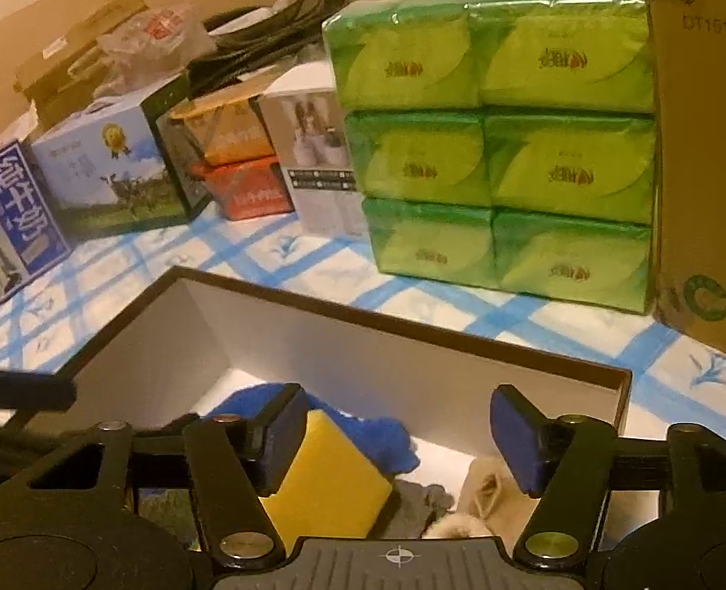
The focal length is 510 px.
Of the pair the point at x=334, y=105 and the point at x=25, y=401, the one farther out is the point at x=334, y=105.
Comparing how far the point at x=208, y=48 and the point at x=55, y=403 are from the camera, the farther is the point at x=208, y=48.
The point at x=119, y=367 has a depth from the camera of 37 cm.
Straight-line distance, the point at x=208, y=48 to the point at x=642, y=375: 118 cm.
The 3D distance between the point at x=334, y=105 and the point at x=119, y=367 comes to 30 cm.
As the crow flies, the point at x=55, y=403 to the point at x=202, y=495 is 19 cm.
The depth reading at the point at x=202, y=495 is 7 cm.
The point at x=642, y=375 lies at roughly 33 cm from the camera.
